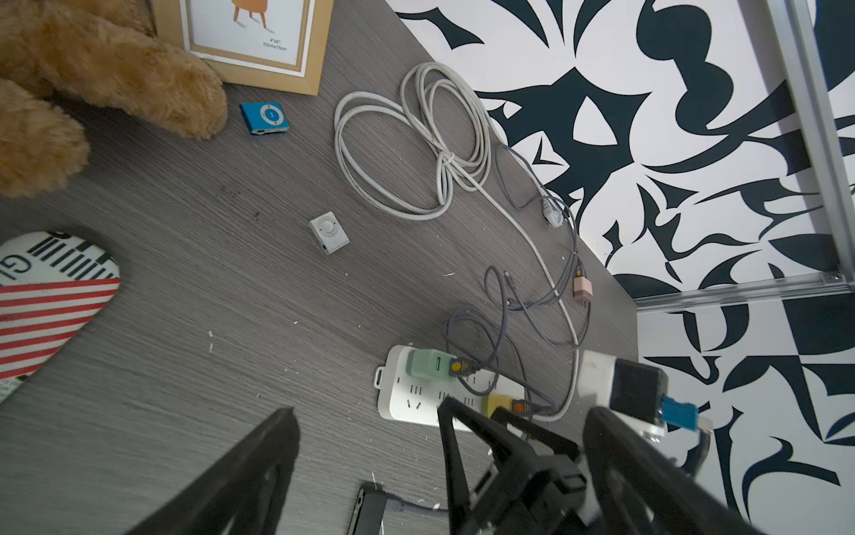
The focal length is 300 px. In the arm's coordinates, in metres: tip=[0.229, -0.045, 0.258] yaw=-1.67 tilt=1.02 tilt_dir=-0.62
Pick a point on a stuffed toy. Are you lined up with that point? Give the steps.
Stuffed toy: at (116, 60)
Where the gripper would land if lowered straight down: (268, 397)
Offset right in the image ≈ -0.146 m
Offset up in the image ≈ 0.207 m
Image right, in the arm's axes = (cos(yaw), sin(yaw)) = (cos(-1.67), sin(-1.67)) = (-0.099, -0.995)
Image up, in the arm's axes = (-sin(yaw), cos(yaw)) = (0.995, -0.099)
Move = offset right × image right + offset up × image up = -0.146 × (-0.099, -0.995) + 0.207 × (0.995, -0.099) = (0.220, 0.125) m
Goal = tip + move = (0.229, -0.045) + (0.220, 0.125) = (0.449, 0.080) m
Length of the move = √(0.220² + 0.125²) = 0.253 m
Lined up (within 0.02 m)? 0.253 ≥ 0.02, so no
